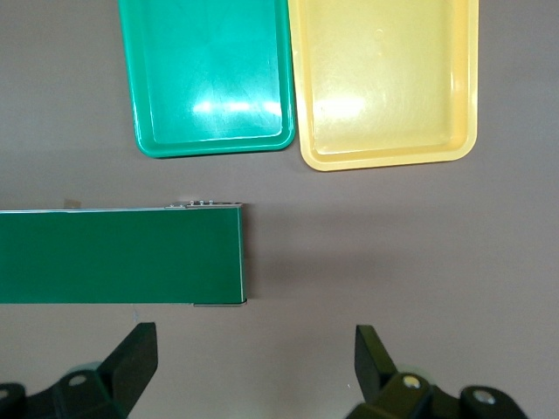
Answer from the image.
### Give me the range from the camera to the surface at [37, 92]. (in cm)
55.2

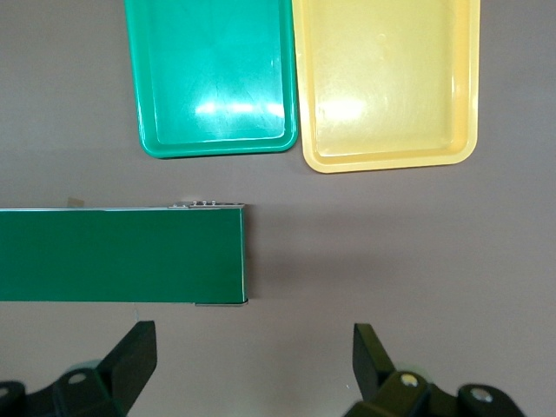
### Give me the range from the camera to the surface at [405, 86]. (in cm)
52.2

